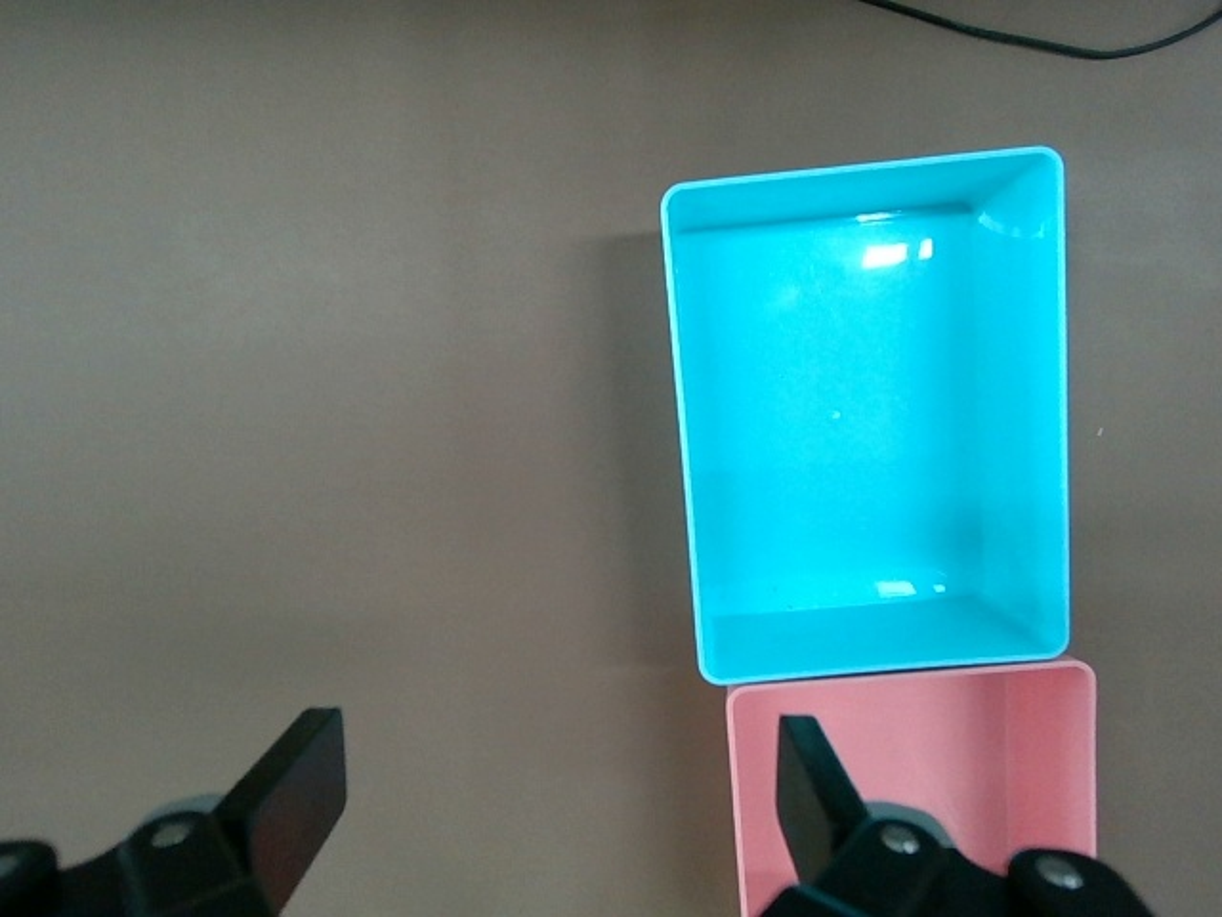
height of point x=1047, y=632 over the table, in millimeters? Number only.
91

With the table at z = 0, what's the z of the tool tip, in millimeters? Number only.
405

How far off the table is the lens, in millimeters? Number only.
558

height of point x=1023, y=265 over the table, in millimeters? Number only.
63

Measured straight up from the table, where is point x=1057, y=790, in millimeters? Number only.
67

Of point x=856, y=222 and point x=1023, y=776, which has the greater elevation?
point x=1023, y=776

